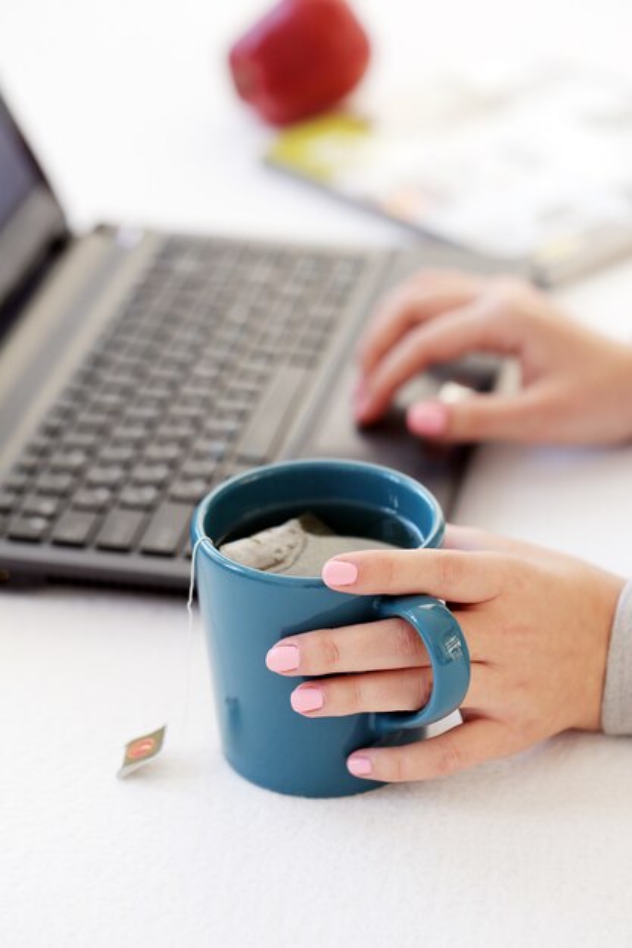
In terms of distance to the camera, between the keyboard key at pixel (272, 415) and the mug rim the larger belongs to the keyboard key.
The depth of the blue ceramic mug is 67.4 centimetres.
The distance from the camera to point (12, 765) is 72.7 centimetres.
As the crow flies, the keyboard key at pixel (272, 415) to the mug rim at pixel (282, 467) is 15.6 centimetres.
